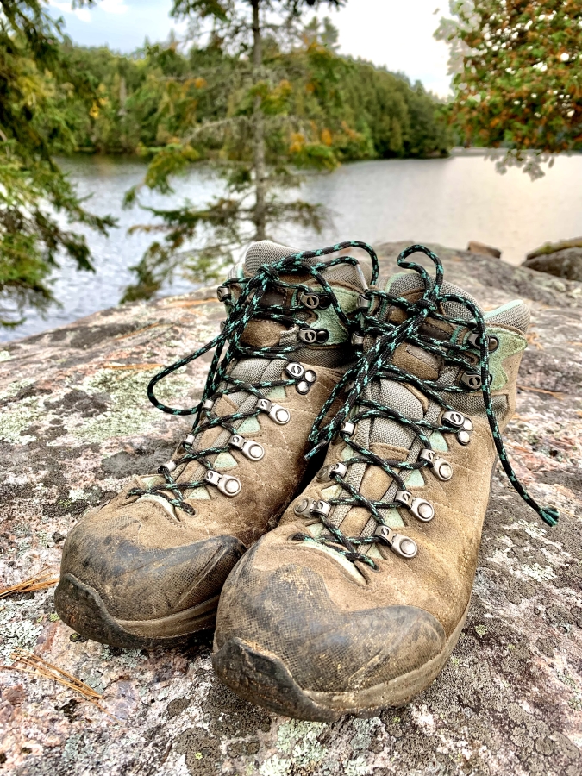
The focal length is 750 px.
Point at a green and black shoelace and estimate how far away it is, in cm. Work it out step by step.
Pixel: (431, 390)
Edges: (351, 558), (439, 260)
Apparent size = sqrt((439 - 351)^2 + (558 - 260)^2) = 311 px
Actual size: about 17.3 cm
Distance from the camera = focal length * actual size / apparent size = 750 * 17.3 / 311 = 41.7 cm
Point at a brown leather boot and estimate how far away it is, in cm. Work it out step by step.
Pixel: (382, 516)
Edges: (296, 716), (472, 298)
Apparent size = sqrt((472 - 296)^2 + (716 - 298)^2) = 454 px
Actual size: about 22.8 cm
Distance from the camera = focal length * actual size / apparent size = 750 * 22.8 / 454 = 37.7 cm
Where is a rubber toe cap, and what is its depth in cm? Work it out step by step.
Pixel: (322, 629)
Edges: (220, 602), (432, 659)
Apparent size = sqrt((432 - 220)^2 + (659 - 602)^2) = 220 px
Actual size: about 9.6 cm
Distance from the camera = focal length * actual size / apparent size = 750 * 9.6 / 220 = 32.7 cm
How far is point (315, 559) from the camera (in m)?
0.351
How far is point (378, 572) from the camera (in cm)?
35.6
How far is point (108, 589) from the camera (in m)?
0.352
